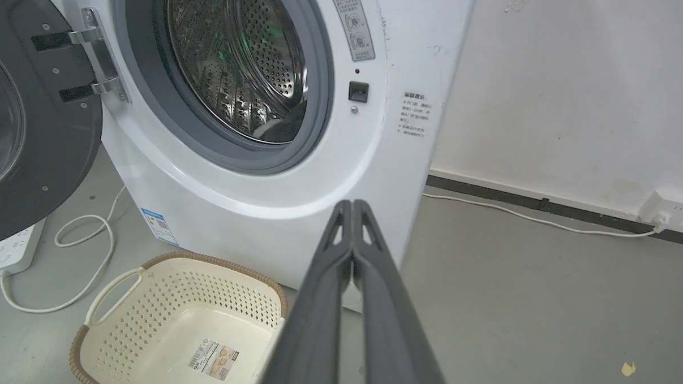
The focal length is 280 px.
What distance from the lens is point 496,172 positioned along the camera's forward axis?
2.792ft

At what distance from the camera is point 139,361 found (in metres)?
0.504

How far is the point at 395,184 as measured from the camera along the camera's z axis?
0.352m

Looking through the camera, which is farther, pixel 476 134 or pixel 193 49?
pixel 476 134

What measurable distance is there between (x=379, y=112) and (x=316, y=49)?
3.89 inches

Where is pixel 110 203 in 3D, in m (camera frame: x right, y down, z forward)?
(-0.727, 0.037, 0.863)

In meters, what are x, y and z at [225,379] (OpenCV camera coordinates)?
(-0.212, 0.343, 0.499)

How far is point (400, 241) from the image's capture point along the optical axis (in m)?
0.408

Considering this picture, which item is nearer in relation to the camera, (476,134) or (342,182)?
(342,182)

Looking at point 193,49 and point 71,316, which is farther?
point 71,316

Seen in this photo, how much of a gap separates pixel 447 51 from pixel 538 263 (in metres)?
0.710

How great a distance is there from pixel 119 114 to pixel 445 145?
2.673 feet

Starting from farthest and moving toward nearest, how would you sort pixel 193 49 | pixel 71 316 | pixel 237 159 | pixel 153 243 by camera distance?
pixel 153 243 > pixel 71 316 > pixel 193 49 > pixel 237 159

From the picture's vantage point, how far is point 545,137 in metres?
0.744

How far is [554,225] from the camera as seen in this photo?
0.818m

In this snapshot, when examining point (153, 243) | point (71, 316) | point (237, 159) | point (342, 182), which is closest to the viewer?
point (342, 182)

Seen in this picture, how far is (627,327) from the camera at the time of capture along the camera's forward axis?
58.5 cm

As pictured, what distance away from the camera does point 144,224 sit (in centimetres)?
79.8

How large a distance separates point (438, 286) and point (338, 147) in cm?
47.8

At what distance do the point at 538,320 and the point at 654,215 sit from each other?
50.8 cm

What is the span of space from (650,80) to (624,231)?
0.447 meters

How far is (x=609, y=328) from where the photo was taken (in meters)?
0.585

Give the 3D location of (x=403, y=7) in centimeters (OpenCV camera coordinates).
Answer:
(5.4, -16.3, 24.0)
